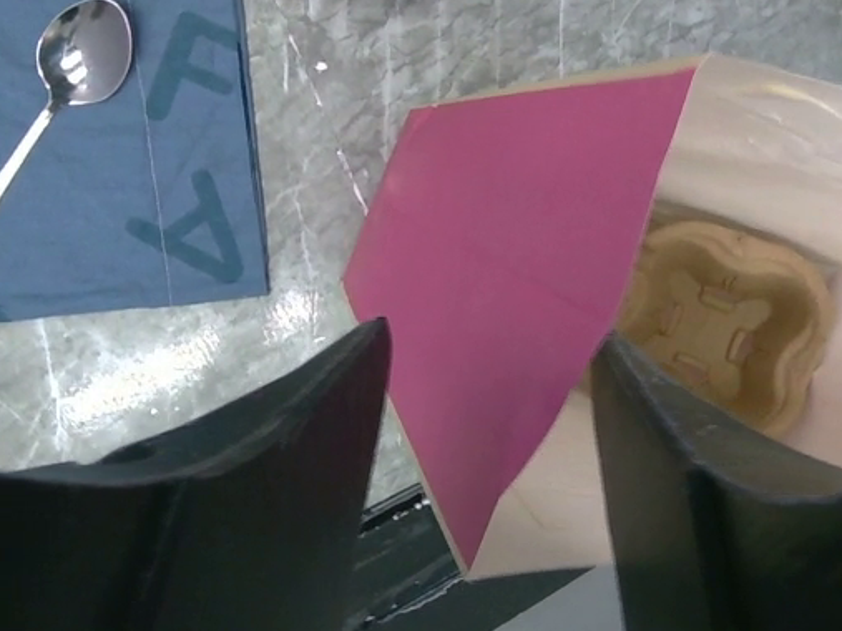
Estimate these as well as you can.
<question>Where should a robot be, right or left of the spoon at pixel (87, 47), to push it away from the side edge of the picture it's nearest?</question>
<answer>left</answer>
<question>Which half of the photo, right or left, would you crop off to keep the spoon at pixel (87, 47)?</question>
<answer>right</answer>
